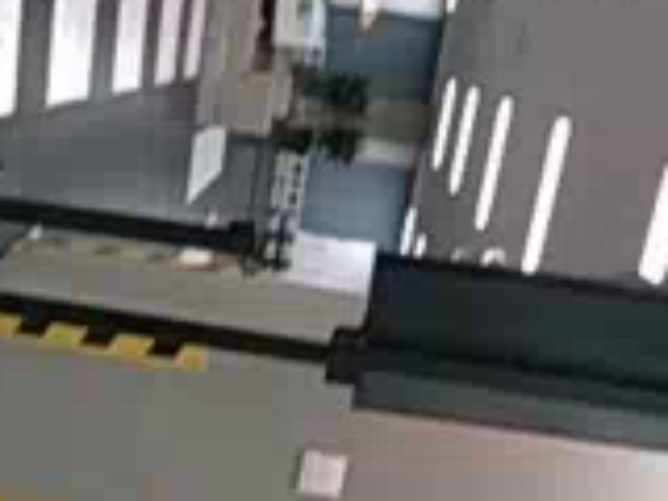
depth of the point at x=56, y=277
[A] 2.78m [B] 4.40m [C] 1.76m
A
The point at x=569, y=64 is how far from the camera?
[A] 3.47m [B] 13.86m [C] 6.94m
C
What's the depth of the point at x=148, y=194 in this frame?
[A] 11.29m [B] 5.38m
B
Guess how far the point at x=536, y=52 is from the lens.
[A] 29.70m [B] 15.65m [C] 8.25m
C
